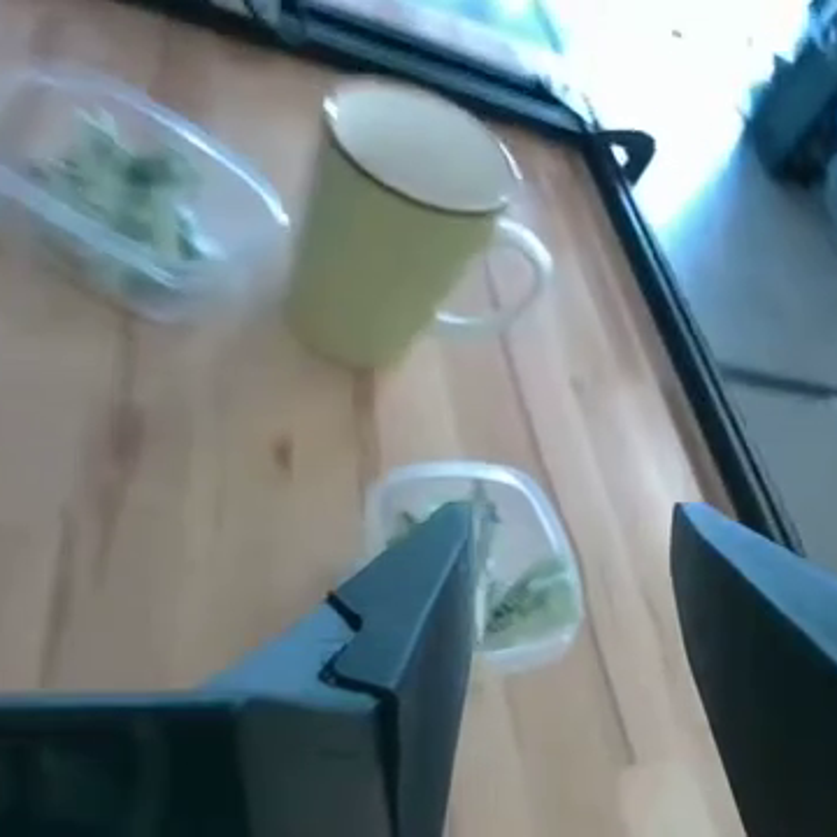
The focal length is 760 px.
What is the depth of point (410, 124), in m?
0.363
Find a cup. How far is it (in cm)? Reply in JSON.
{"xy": [417, 173], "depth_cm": 34.2}
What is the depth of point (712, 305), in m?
2.420
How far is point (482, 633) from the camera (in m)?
0.278
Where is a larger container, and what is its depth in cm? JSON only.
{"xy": [3, 124], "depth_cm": 35.4}
